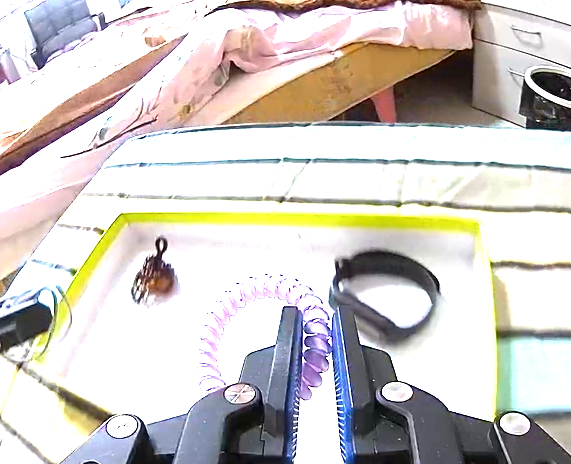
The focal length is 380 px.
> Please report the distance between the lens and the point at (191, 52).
67.0 cm
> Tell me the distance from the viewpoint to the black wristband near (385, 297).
22.5 cm
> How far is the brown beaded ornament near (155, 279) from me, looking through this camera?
26.2 cm
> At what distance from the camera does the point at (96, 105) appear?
77.7 cm
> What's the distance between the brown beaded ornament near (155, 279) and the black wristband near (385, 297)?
15.9 cm
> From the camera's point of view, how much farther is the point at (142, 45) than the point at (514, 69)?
16.9 cm
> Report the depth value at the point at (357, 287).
23.5 cm
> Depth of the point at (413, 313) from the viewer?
21.2 cm
